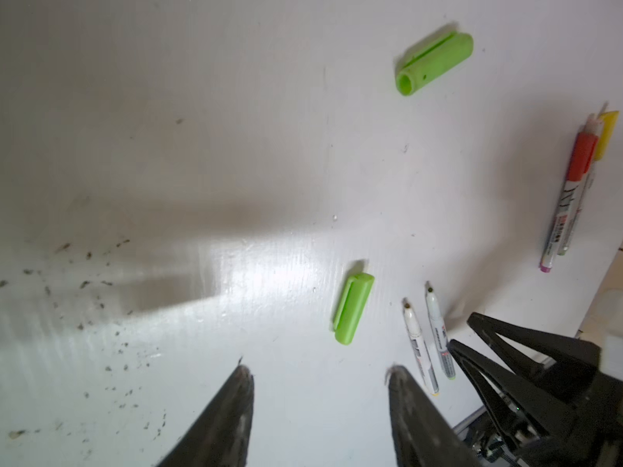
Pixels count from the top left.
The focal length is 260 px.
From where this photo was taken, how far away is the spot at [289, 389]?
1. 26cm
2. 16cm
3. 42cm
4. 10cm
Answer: 2
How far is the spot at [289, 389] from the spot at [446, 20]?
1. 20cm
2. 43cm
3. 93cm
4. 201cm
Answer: 1
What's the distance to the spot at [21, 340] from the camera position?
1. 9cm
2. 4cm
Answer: 1
